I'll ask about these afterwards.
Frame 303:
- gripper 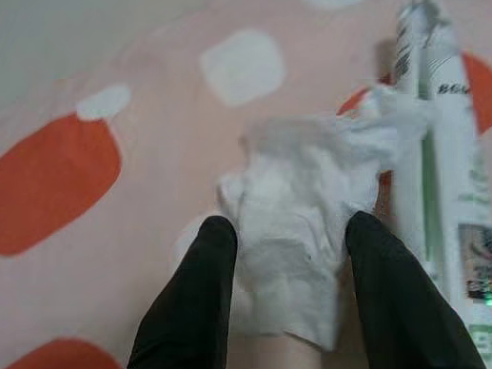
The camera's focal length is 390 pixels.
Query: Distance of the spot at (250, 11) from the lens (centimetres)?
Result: 19.8
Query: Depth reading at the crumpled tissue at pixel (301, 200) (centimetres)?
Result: 11.1
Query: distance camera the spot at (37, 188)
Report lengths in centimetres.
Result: 16.1
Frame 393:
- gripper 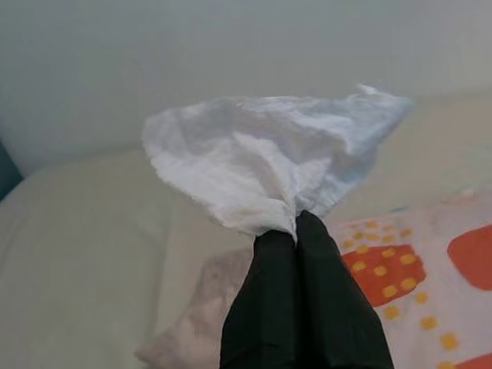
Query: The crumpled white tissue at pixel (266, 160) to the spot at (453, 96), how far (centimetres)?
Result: 85.9
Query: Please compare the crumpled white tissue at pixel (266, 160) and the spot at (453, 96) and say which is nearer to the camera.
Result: crumpled white tissue at pixel (266, 160)
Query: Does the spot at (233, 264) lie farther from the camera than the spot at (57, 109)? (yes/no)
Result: no
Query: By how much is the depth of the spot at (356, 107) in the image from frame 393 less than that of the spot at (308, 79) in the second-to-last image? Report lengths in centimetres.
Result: 4.5
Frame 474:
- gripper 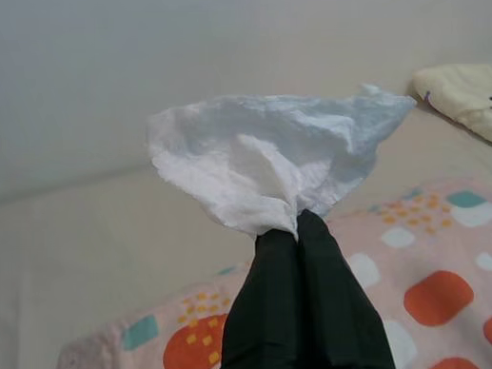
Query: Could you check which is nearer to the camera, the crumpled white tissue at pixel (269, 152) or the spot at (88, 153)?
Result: crumpled white tissue at pixel (269, 152)
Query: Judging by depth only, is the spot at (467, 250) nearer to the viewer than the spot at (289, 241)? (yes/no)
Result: no
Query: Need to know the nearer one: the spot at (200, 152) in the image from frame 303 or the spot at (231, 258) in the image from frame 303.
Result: spot at (231, 258) in the image from frame 303
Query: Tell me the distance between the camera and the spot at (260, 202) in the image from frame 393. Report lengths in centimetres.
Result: 10.8
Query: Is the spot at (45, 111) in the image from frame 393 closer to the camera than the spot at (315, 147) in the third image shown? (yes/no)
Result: no
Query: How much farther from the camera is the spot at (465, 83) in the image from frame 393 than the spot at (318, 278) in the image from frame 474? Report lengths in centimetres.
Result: 73.7
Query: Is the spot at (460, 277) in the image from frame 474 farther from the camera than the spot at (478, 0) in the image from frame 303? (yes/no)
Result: yes
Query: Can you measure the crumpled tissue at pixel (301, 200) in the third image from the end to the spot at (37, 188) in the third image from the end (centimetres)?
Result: 11.3
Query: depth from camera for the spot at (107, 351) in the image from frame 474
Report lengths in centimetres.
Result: 39.0
